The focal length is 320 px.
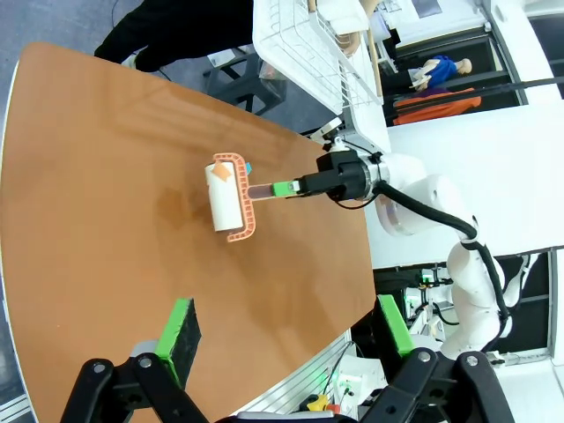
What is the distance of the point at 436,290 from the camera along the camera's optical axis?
6.195ft

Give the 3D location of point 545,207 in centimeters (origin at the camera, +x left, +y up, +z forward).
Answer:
(-155.3, 5.1, 142.7)

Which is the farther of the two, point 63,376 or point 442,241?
point 442,241

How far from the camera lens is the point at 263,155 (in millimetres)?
709

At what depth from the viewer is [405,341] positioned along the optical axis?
0.370 ft

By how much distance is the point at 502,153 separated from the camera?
5.205 ft

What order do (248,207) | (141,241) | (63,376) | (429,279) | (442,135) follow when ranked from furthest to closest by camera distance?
(429,279), (442,135), (248,207), (141,241), (63,376)

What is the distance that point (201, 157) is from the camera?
543 mm

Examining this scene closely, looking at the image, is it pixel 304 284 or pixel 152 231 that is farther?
pixel 304 284

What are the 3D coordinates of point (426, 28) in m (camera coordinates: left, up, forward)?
(-1.596, 2.075, 2.856)

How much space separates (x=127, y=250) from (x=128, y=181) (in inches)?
3.85

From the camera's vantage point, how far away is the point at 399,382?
3.50 inches

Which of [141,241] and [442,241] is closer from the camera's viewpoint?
[141,241]

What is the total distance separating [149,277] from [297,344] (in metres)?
0.418

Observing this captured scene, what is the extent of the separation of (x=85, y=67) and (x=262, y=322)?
548 millimetres

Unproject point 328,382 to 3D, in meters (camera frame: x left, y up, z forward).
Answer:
(-0.154, -0.553, 0.956)

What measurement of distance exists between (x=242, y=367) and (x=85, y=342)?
0.305 meters

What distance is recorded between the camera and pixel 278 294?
0.672m

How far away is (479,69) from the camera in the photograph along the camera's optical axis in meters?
2.630

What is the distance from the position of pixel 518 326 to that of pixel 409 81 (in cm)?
266.9

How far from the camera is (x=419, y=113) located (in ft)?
7.971

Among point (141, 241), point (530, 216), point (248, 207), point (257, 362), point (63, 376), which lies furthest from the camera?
point (530, 216)

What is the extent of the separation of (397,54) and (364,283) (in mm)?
3035
